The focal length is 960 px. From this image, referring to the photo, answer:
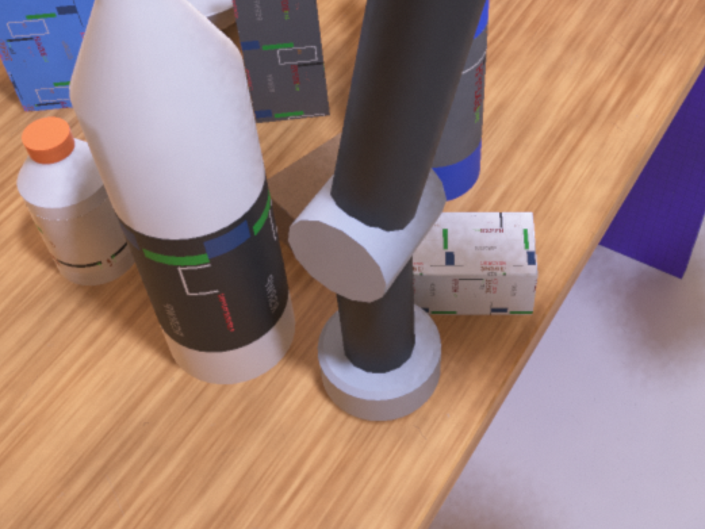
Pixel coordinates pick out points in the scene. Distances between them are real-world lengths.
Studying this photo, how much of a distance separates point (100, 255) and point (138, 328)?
0.190 feet

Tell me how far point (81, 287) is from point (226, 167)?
0.832 feet

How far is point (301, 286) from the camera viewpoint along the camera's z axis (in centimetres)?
69.9

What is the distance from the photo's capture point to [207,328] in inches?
23.61

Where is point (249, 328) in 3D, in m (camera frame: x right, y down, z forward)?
(-0.064, 0.040, 0.612)

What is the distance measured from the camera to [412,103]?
406mm

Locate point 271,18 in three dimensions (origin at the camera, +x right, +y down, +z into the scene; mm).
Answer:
(-60, -183, 720)

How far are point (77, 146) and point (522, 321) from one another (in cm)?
32.2

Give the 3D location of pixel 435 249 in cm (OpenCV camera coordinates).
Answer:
(5.6, -1.0, 65.0)

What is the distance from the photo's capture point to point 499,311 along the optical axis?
0.668 meters

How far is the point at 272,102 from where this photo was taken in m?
0.786

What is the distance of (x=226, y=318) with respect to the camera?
59.4 cm

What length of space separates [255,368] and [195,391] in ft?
0.141

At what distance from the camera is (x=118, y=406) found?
2.130 ft

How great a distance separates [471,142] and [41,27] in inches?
13.66

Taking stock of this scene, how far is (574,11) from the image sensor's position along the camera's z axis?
34.15 inches

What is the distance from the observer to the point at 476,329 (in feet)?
2.185
